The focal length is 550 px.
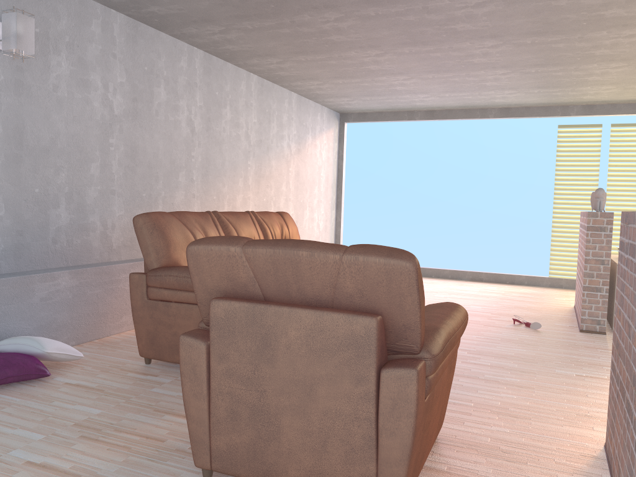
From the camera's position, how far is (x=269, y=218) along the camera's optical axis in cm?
472

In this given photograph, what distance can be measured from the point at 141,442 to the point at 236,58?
414 centimetres

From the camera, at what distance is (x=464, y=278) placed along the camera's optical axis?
804cm

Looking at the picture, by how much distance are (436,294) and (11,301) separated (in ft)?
15.4

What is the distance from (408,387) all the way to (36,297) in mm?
2778

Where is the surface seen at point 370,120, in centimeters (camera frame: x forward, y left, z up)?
(848, -81, 182)

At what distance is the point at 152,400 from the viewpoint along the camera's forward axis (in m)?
2.85

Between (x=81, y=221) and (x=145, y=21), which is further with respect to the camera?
(x=145, y=21)

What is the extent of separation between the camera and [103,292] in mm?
4048

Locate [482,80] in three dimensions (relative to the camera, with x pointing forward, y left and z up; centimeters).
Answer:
(611, -183, 175)

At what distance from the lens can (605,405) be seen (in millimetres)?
3000

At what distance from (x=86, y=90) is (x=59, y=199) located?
2.71 ft

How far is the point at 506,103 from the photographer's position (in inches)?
291

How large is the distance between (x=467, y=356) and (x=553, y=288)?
4.20 m

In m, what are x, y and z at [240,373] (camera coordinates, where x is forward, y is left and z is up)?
(1.91, 0.27, -0.47)

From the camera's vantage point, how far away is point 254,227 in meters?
4.38

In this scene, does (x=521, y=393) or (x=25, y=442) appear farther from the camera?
(x=521, y=393)

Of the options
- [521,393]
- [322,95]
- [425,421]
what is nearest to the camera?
[425,421]

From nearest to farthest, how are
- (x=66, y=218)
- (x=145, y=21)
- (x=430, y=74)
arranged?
(x=66, y=218), (x=145, y=21), (x=430, y=74)

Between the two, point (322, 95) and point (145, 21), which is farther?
point (322, 95)

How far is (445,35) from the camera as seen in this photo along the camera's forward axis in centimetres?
457

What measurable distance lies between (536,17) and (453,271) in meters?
4.57

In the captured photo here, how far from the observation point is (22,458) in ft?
7.16
